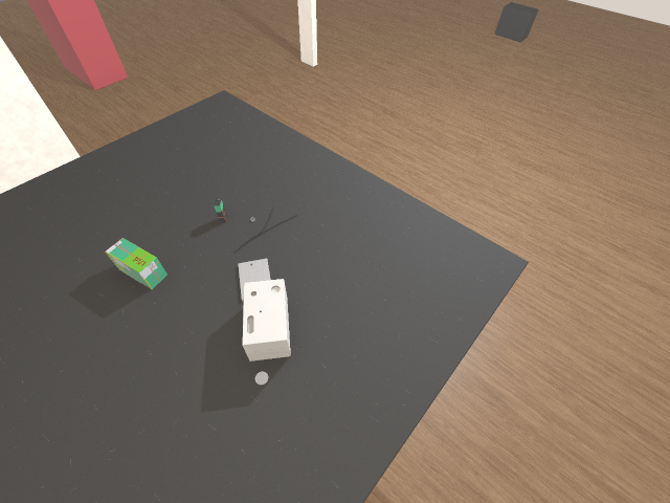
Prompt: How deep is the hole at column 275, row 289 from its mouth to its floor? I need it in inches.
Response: 0.2

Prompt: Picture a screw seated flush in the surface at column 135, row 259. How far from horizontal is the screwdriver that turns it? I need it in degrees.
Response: 90

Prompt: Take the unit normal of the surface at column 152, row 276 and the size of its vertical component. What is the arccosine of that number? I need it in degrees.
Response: 90

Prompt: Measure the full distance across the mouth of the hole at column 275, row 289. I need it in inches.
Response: 0.7

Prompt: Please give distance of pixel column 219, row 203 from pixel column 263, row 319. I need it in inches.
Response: 13.5

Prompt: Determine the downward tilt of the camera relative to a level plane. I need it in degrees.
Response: 52

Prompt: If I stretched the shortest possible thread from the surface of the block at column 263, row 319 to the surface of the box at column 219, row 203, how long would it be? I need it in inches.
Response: 9.6

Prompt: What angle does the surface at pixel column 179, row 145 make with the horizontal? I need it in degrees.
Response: 0

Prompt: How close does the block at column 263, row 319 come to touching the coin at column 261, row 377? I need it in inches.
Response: 0.9

